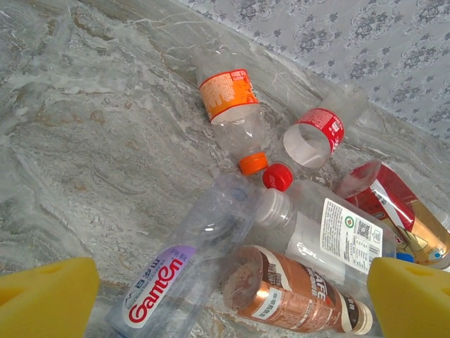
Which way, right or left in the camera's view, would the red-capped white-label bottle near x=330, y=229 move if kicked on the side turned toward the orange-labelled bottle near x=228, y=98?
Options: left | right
right
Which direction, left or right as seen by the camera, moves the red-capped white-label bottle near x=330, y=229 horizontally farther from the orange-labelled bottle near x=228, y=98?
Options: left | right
right
